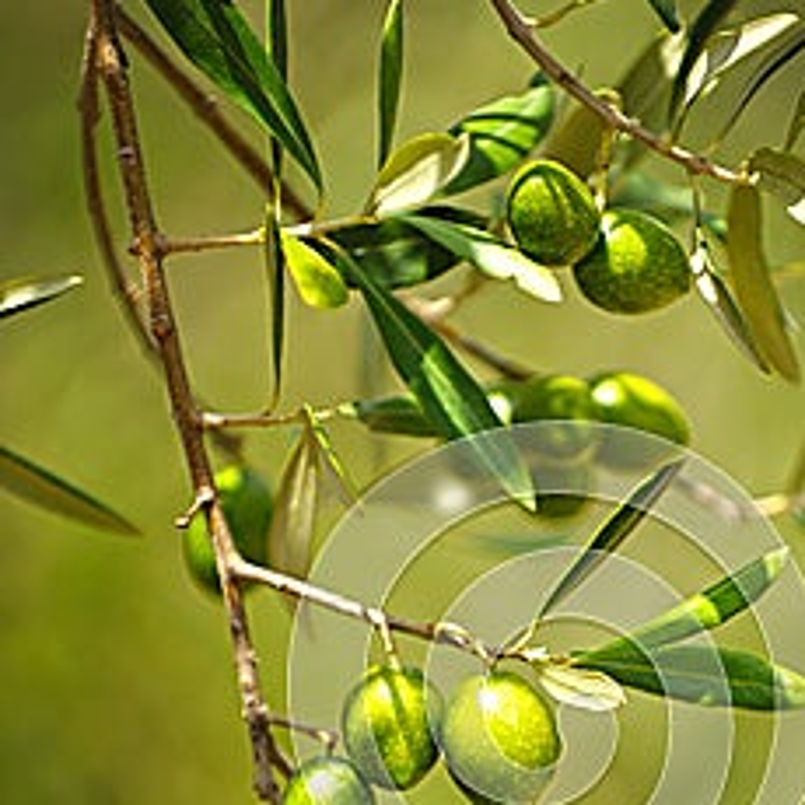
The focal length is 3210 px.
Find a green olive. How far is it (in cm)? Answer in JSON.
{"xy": [502, 740], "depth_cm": 46.8}
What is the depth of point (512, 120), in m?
0.528
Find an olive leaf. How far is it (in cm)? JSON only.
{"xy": [442, 386], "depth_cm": 50.2}
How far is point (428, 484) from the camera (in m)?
0.548
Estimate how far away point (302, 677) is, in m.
0.513
